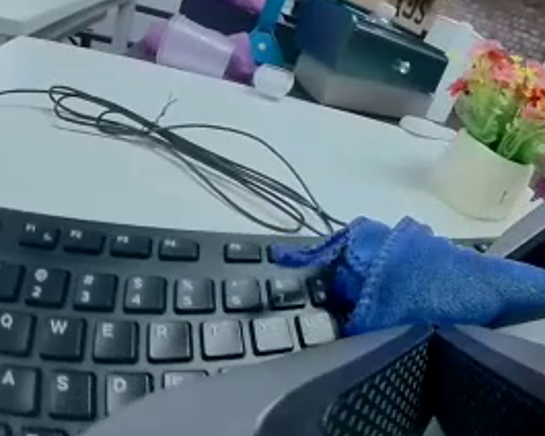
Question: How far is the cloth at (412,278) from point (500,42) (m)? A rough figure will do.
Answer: 3.05 metres

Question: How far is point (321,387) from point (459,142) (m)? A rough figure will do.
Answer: 0.31 metres

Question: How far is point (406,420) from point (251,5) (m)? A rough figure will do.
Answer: 0.57 metres

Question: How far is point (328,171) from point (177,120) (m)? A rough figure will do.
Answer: 0.14 metres

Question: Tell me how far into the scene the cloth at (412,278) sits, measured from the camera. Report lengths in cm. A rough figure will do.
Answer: 11 centimetres

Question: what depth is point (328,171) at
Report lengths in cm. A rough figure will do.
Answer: 29 centimetres

